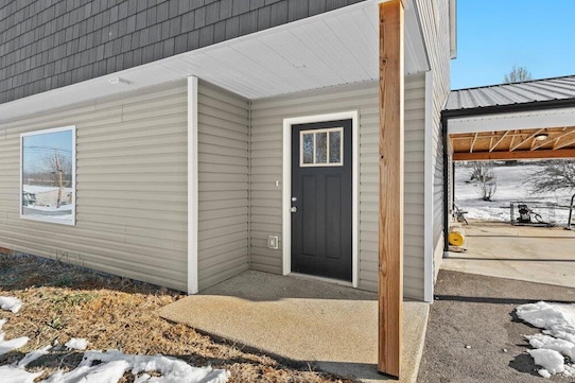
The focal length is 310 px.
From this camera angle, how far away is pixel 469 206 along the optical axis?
16.7 m

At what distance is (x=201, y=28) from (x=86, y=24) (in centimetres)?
196

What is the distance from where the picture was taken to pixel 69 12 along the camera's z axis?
159 inches

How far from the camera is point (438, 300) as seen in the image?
11.6ft

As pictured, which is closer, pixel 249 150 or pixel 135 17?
pixel 135 17

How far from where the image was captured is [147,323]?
9.75 ft

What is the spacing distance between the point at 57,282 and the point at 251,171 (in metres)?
2.91

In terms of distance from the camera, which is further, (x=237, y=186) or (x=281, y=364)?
(x=237, y=186)

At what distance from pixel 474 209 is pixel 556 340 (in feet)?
46.1

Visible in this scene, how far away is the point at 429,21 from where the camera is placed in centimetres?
313

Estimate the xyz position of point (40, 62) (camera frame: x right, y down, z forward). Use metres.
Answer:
(-3.40, -1.78, 4.34)

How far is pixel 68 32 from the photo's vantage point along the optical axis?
13.3 ft

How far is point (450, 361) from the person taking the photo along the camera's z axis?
7.89ft

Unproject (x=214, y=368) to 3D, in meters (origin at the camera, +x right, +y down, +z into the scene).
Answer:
(-0.52, 1.27, 2.25)

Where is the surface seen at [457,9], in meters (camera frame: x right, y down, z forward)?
(4.33, -4.64, 7.90)

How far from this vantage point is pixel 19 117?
5.78 meters

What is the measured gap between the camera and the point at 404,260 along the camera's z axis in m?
3.49

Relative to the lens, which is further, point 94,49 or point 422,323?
point 94,49

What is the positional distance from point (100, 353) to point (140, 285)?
160 centimetres

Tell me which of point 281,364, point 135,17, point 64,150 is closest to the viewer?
point 281,364

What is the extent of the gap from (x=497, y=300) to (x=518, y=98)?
3.42 metres

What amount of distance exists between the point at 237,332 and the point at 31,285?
10.1 ft

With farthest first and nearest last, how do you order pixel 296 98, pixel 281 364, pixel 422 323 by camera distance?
pixel 296 98 > pixel 422 323 > pixel 281 364
